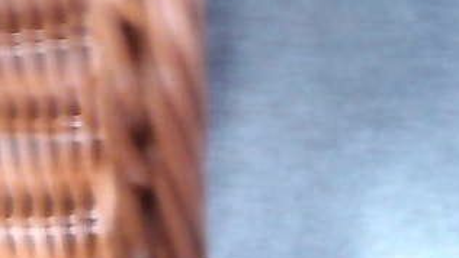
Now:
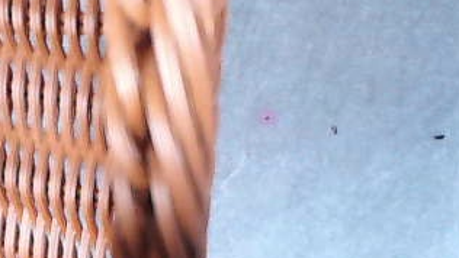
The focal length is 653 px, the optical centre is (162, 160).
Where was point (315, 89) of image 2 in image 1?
out of view
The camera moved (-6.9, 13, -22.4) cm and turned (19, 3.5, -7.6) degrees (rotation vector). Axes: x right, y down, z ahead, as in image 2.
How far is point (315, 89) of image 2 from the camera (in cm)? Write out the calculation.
Match in image 1: out of view, so can't triangulate
Depth ≈ 37.0 cm
